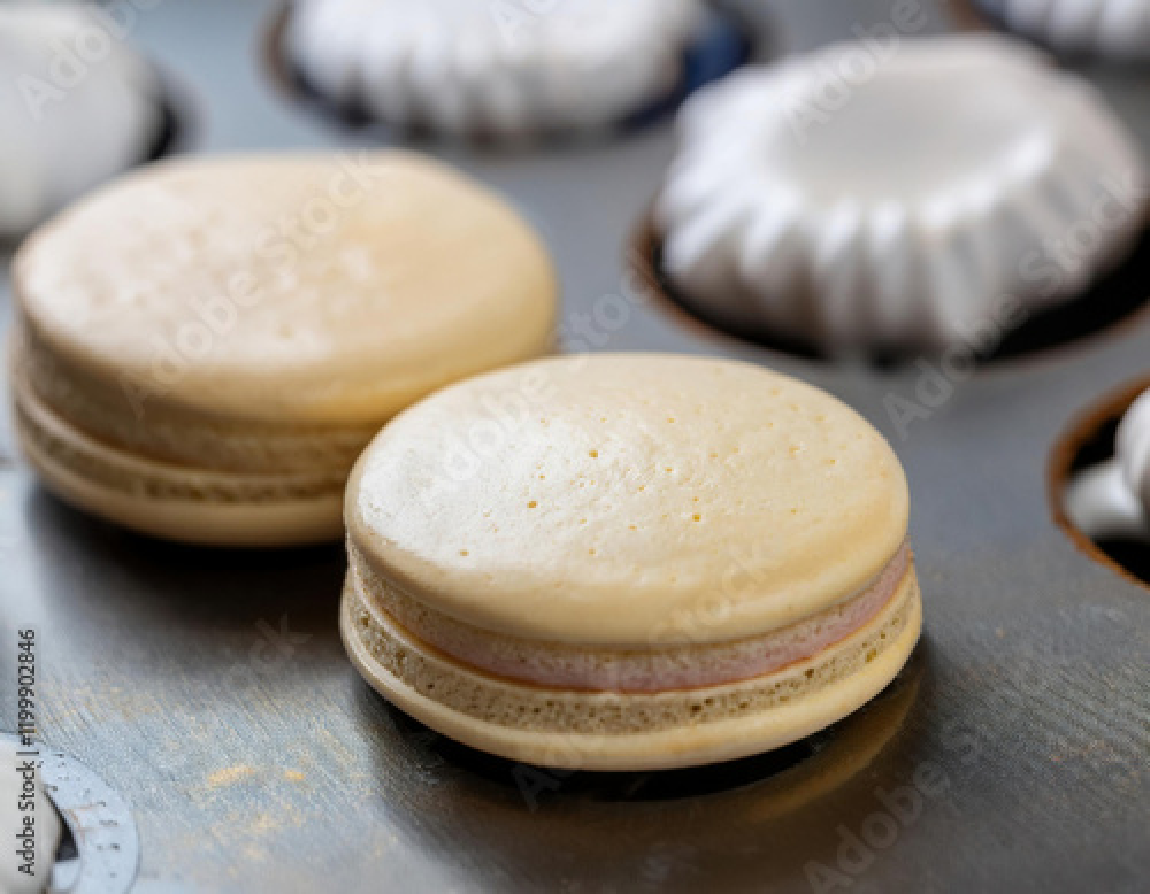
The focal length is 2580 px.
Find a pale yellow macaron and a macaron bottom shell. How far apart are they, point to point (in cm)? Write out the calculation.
Pale yellow macaron: at (629, 561), depth ≈ 20.4 cm
Macaron bottom shell: at (631, 715), depth ≈ 20.5 cm
Offset across the image ≈ 1.2 cm
Depth offset = 20.5 - 20.4 = 0.1 cm
Distance = sqrt(offset across the image^2 + depth offset^2) = sqrt(1.2^2 + 0.1^2) = 1.2 cm
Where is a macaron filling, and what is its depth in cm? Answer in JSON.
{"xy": [631, 663], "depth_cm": 20.3}
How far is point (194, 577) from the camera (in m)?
0.238
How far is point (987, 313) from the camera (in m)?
0.267
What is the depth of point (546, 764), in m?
0.207
